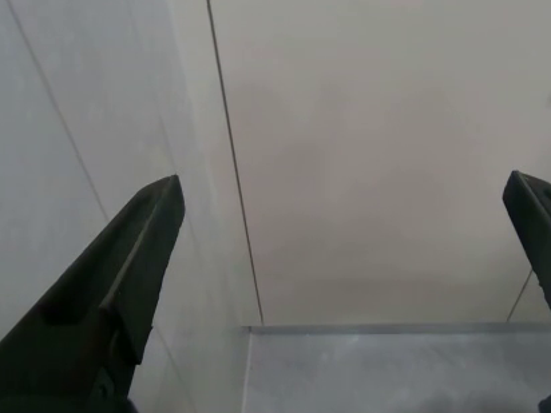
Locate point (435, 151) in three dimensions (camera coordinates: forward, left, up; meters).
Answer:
(0.520, -0.198, 0.068)

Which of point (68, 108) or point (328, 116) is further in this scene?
point (328, 116)

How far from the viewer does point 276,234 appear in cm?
63.6

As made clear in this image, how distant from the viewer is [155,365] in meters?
0.375

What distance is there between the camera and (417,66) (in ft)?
1.472

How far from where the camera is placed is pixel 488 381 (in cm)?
68.9

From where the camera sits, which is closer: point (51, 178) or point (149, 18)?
point (51, 178)

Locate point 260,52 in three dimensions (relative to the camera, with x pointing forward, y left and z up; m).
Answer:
(0.453, 0.015, 0.159)

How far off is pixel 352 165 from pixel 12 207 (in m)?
0.398

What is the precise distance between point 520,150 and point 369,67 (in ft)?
0.739

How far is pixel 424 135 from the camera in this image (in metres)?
0.505

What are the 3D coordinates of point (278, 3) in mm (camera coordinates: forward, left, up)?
(416, -4, 195)

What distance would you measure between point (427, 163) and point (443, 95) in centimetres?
9.5

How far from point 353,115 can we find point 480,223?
0.858 ft

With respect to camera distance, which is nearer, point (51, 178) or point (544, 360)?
point (51, 178)

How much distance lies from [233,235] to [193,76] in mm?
250

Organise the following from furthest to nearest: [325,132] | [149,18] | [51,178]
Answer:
[325,132] → [149,18] → [51,178]

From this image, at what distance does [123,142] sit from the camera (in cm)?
32.1

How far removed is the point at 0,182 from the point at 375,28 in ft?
1.171

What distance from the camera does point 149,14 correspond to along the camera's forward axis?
0.377 m

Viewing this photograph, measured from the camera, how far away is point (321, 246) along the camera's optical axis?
0.639m

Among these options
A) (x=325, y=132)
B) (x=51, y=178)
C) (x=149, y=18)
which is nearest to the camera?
(x=51, y=178)

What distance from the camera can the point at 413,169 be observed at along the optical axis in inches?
21.19
